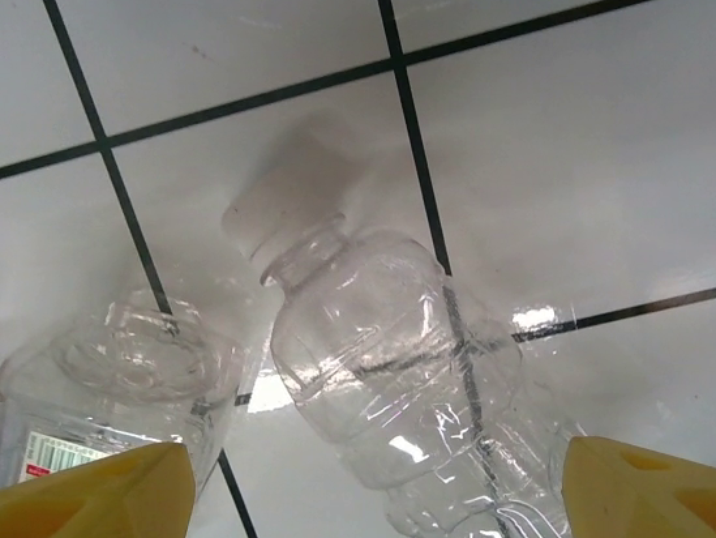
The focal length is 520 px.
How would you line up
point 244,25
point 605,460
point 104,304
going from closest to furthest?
1. point 605,460
2. point 244,25
3. point 104,304

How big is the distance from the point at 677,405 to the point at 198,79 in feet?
0.672

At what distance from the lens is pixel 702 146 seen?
0.540 feet

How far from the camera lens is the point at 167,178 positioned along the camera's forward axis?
17.3 centimetres

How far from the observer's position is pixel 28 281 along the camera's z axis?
0.184 metres

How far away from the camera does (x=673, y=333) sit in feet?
0.596

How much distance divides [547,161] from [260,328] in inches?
4.48

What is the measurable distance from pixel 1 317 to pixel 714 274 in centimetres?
25.5

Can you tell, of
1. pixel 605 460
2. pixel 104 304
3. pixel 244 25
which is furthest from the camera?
pixel 104 304

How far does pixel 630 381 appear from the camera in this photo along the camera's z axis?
18.7 cm

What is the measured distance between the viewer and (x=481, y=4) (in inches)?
6.14

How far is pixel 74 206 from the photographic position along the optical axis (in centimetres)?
17.7

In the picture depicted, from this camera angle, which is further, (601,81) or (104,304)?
(104,304)

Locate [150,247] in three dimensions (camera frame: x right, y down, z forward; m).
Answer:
(-0.072, -0.007, 0.180)

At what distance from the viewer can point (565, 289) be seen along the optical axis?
178 millimetres

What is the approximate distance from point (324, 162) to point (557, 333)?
0.102 metres

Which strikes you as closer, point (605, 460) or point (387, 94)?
point (605, 460)

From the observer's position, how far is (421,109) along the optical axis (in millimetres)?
165

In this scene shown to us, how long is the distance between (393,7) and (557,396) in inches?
5.73

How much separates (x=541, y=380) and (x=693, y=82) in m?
0.110

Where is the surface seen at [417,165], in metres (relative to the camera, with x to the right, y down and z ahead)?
(0.020, -0.034, 0.169)

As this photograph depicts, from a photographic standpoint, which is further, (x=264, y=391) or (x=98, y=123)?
(x=264, y=391)

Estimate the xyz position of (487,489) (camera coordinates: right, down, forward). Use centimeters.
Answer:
(5.0, 8.5, 19.8)
